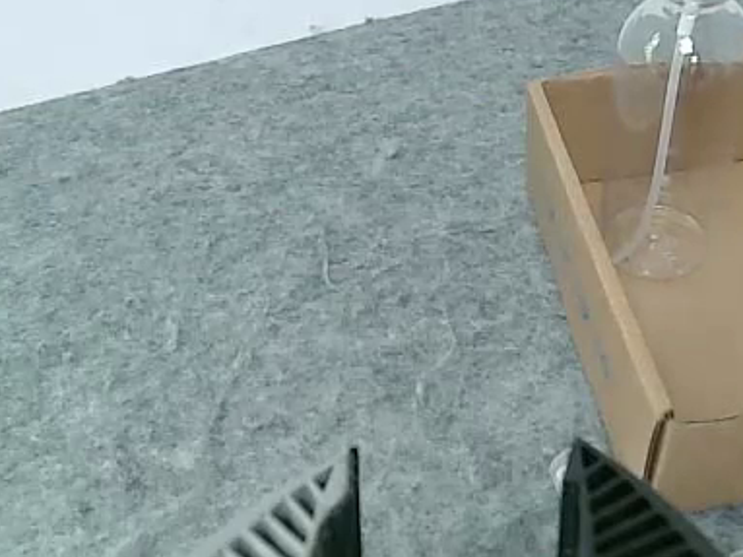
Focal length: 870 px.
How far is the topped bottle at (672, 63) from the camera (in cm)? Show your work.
True size ≈ 3.5 cm
Opposite edges: (620, 56), (736, 72)
Size in pixels = √((736 − 620)² + (72 − 56)²) = 117 px
Depth = focal length × true size ÷ size in pixels = 870 × 3.5 ÷ 117 = 26.0 cm
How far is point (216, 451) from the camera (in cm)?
28.4
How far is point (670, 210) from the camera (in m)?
0.330
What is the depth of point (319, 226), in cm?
34.5
